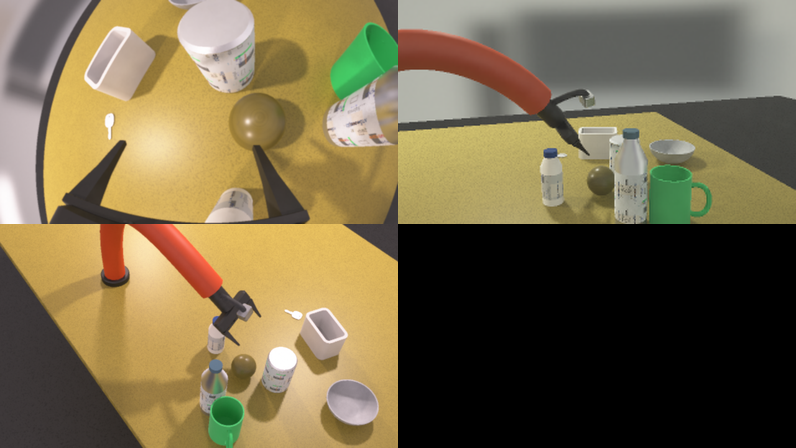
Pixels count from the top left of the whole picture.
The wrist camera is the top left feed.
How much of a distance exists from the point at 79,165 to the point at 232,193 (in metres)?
0.380

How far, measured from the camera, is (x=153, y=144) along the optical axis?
240 millimetres

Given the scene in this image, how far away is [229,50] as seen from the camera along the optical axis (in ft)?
0.382

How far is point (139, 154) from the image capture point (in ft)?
0.804

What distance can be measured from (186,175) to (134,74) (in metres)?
0.192

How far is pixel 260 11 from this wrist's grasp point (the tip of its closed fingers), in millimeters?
272

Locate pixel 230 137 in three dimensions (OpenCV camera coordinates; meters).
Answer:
(0.043, 0.034, 0.205)

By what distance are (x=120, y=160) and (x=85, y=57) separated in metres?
0.371

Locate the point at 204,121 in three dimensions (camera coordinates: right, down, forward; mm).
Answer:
(8, 14, 221)

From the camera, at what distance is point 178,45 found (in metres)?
0.266

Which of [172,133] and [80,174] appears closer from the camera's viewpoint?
[172,133]

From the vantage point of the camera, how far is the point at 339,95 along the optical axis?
0.159m

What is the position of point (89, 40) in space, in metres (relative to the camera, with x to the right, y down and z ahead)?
(-0.385, -0.251, 0.409)

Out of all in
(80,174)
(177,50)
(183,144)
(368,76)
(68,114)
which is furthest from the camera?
(68,114)

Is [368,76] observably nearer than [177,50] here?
Yes

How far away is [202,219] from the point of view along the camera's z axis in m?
0.191

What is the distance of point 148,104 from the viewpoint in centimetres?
25.8

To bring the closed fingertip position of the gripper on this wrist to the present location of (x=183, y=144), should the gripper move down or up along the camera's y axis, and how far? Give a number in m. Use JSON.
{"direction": "down", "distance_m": 0.024}

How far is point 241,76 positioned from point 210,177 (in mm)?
140

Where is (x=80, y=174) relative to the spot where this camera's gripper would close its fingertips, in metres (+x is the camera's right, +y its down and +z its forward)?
(-0.299, 0.138, 0.190)

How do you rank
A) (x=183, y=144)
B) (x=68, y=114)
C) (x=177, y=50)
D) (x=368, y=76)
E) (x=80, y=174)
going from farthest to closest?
(x=68, y=114) → (x=80, y=174) → (x=177, y=50) → (x=183, y=144) → (x=368, y=76)

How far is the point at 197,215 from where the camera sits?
195 mm

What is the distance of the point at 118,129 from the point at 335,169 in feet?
1.231

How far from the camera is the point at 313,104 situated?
0.176 metres

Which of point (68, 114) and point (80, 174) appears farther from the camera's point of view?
point (68, 114)

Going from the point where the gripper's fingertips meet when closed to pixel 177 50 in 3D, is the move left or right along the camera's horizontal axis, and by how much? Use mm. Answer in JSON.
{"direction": "left", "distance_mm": 32}

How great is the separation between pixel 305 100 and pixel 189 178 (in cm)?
20.1
